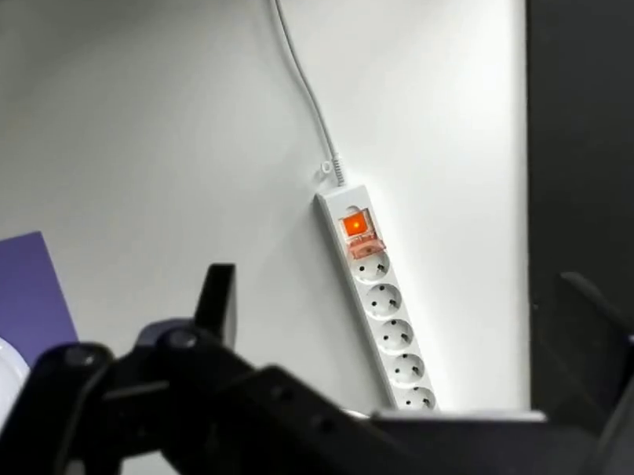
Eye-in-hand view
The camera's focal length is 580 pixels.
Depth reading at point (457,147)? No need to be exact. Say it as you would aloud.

Sixty-two centimetres

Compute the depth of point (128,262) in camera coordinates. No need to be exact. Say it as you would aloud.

Fifty-eight centimetres

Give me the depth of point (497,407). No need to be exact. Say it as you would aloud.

Seventy centimetres

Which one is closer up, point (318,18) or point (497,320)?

Point (318,18)

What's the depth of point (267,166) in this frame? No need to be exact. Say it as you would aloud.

Fifty-nine centimetres

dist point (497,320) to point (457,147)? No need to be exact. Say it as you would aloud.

Twenty-one centimetres

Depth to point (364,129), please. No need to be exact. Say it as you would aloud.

Sixty centimetres

